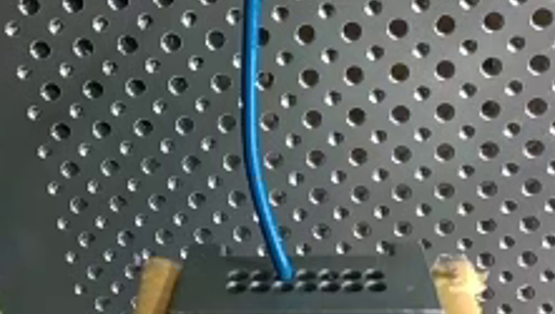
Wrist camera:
> The spot at pixel x=320, y=64 — depth? Round it.
32 cm.
> From the camera, how far is the spot at pixel x=443, y=81? Round it.
Close to 32 cm.
> How far into the scene is the spot at pixel x=66, y=212, counting from the camera? Round it.
I'd estimate 37 cm.
